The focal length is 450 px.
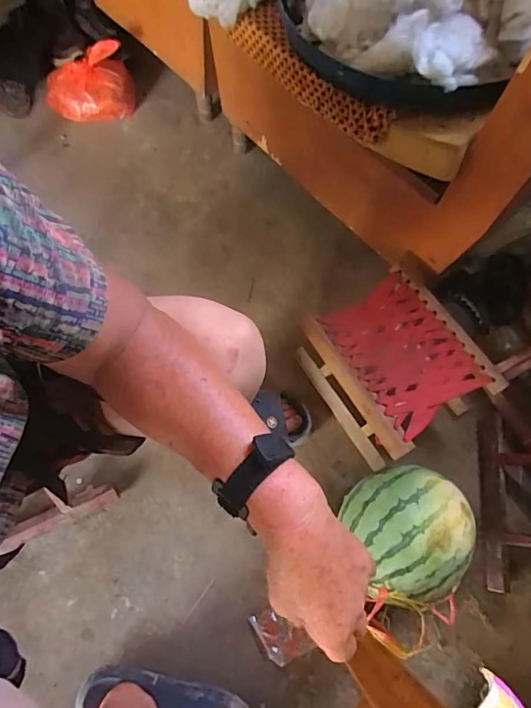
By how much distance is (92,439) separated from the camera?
1.575ft

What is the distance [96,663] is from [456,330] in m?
0.815

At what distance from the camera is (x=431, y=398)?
74.1 centimetres

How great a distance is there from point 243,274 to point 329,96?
42.5 centimetres

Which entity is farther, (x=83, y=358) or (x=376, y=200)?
(x=376, y=200)

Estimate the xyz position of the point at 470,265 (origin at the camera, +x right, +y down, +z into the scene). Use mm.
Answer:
(454, -196, 985)

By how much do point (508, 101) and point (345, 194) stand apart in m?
0.372

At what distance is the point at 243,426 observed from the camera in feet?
1.132

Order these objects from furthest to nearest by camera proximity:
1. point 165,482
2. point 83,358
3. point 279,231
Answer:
1. point 279,231
2. point 165,482
3. point 83,358

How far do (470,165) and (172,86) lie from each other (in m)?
0.914

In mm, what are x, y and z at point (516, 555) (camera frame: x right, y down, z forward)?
(449, 361, 796)

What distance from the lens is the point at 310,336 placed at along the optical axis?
778 mm

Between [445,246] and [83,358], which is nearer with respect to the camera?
[83,358]

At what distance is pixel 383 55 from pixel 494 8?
0.530 ft

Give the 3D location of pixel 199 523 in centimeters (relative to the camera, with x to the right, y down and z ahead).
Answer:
(-12.2, 31.3, 82.3)

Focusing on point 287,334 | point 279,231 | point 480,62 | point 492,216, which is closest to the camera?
point 480,62

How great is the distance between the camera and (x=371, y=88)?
2.089 feet

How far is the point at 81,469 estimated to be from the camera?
0.852 m

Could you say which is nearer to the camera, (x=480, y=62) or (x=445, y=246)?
(x=480, y=62)

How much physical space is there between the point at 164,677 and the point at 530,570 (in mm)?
655

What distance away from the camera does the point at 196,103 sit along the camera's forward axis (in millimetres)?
1177

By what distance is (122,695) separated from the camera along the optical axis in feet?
2.205

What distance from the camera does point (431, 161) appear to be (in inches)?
25.23
